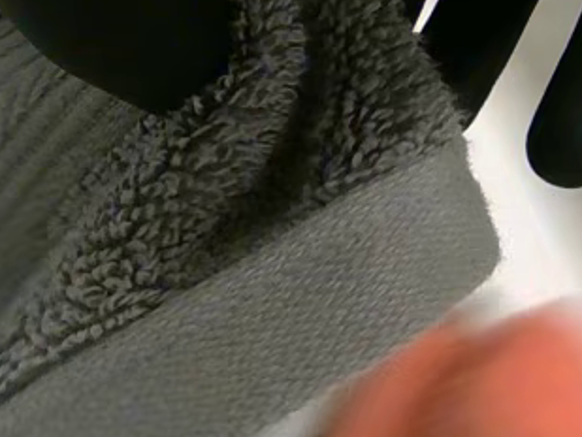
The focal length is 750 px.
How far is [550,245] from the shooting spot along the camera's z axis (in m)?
0.559

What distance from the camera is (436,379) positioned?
317 millimetres

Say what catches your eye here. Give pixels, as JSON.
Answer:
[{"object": "towel", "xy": [125, 283]}]

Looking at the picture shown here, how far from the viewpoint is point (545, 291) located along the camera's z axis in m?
0.523

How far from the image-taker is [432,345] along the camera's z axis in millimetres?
341

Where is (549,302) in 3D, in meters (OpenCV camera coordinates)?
(0.183, 0.059, 0.522)

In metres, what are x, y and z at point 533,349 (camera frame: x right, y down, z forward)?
(0.109, 0.058, 0.331)

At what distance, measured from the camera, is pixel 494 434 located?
0.253 metres

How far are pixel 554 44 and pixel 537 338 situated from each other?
344mm

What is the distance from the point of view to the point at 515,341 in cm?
33.9

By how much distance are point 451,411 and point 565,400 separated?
5.6 cm

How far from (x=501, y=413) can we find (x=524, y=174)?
0.340 meters

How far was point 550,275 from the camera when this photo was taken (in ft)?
1.771

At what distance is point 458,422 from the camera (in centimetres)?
27.4
